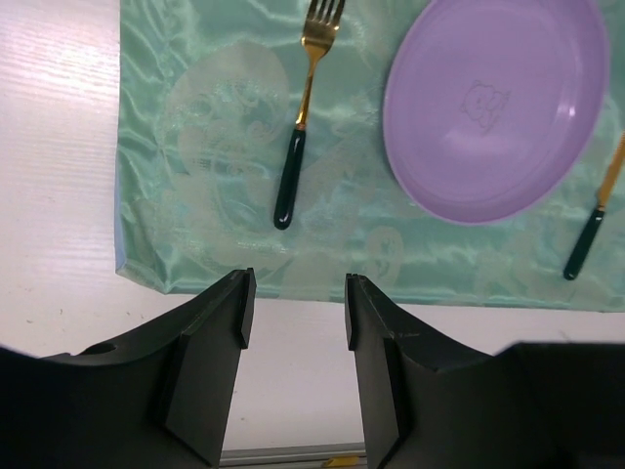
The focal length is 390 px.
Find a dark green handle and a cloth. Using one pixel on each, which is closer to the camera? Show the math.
Dark green handle: at (578, 256), depth ≈ 40.5 cm
Cloth: at (213, 68), depth ≈ 26.9 cm
Comparison: 26.9 < 40.5
Closer: cloth
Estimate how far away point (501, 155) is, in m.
0.343
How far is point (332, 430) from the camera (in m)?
0.440
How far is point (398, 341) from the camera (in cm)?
8.1
